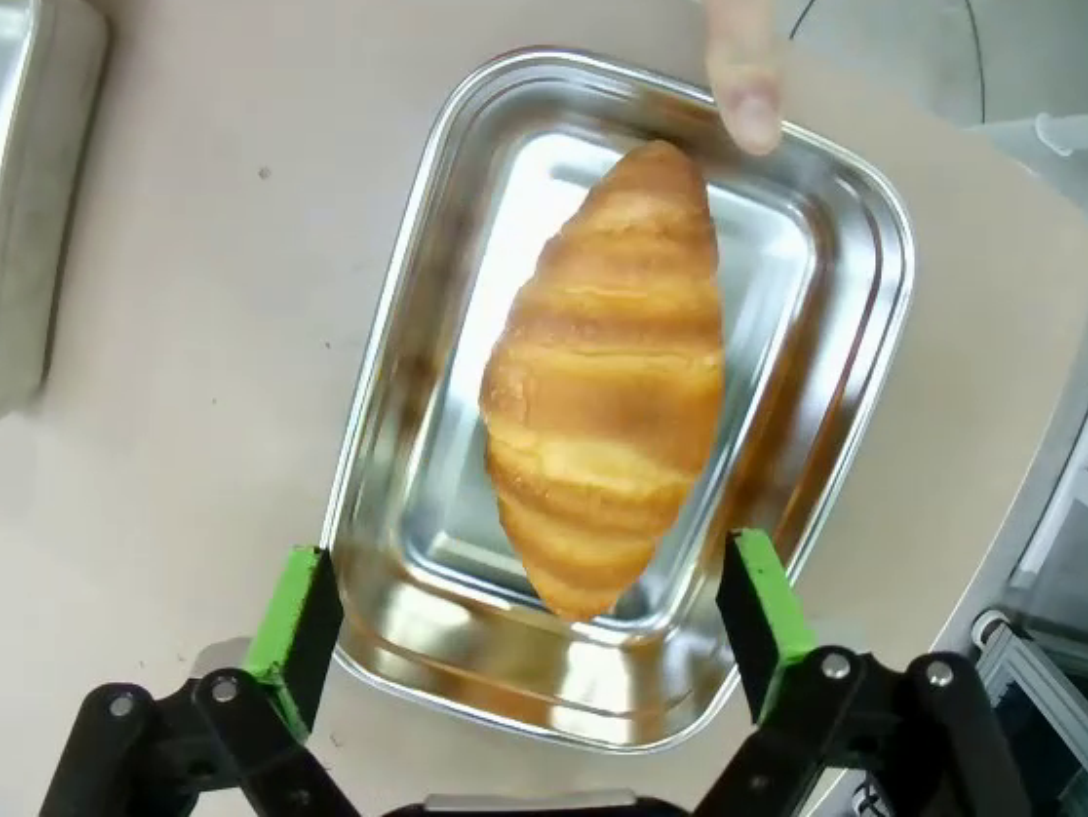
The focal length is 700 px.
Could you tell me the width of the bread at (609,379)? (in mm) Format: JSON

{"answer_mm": 66}

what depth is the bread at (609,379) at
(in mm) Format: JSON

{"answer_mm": 178}

